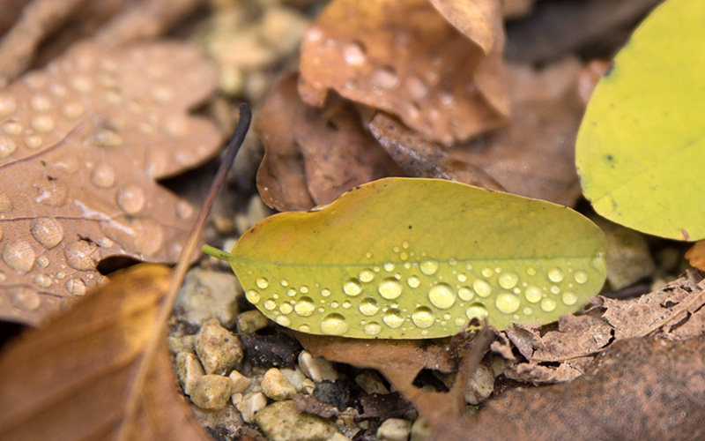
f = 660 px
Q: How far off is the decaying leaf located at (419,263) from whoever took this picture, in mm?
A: Roughly 67 mm.
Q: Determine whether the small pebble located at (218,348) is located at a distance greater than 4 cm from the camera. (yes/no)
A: Yes.
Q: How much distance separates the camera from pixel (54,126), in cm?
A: That's 7.8 cm.
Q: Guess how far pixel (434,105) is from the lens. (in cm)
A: Somewhere near 8.4 cm.
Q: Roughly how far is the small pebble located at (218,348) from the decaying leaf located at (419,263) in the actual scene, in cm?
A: I'd say 2.3 cm.
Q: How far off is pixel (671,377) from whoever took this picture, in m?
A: It's roughly 0.065 m from the lens.
